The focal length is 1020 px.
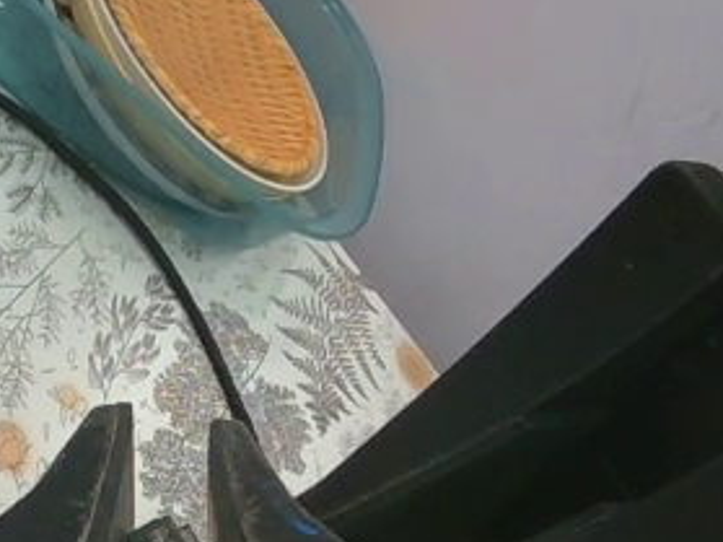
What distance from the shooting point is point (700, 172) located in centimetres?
17.2

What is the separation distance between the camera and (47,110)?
1.704 feet

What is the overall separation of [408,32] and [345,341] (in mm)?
210

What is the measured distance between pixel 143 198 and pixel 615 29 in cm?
31.1

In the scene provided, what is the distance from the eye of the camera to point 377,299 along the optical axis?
0.717m

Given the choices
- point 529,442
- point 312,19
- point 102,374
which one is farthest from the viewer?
point 312,19

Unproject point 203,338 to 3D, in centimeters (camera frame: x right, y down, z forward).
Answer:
(-8.5, 3.6, 54.1)

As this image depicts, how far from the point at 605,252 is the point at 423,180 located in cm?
56.4

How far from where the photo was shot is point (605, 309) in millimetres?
172

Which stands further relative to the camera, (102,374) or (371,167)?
(371,167)

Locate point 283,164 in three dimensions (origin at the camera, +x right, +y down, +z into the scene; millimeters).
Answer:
(-45, -60, 583)

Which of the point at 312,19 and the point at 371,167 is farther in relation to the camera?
the point at 312,19

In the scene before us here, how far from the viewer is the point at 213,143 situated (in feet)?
1.710

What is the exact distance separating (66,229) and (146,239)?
0.177 ft

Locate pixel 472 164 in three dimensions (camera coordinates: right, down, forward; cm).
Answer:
(7.3, -7.2, 72.2)

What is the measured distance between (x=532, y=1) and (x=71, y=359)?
1.247 feet

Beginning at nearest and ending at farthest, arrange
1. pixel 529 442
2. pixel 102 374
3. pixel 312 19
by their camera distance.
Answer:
pixel 529 442 → pixel 102 374 → pixel 312 19

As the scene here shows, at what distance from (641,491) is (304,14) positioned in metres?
0.556

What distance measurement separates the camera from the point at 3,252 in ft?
1.500

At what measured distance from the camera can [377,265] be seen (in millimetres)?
771

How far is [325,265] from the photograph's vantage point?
68.2 centimetres

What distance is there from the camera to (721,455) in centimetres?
15.5
